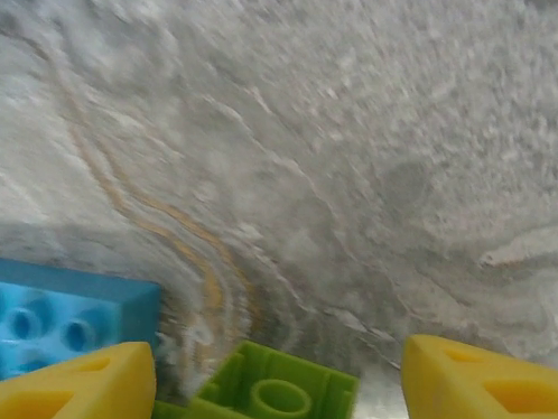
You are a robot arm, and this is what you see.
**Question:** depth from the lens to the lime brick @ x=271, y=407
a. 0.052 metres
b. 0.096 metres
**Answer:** b. 0.096 metres

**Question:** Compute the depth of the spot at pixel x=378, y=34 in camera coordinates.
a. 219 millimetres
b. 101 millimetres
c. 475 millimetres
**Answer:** b. 101 millimetres

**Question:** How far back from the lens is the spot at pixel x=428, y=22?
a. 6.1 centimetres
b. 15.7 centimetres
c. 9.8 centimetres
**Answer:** c. 9.8 centimetres

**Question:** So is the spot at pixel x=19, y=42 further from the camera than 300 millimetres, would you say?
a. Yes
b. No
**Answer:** b. No

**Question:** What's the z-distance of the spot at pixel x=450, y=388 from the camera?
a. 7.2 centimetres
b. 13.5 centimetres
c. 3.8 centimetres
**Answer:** a. 7.2 centimetres

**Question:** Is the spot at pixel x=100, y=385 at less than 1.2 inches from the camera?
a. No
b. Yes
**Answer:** a. No

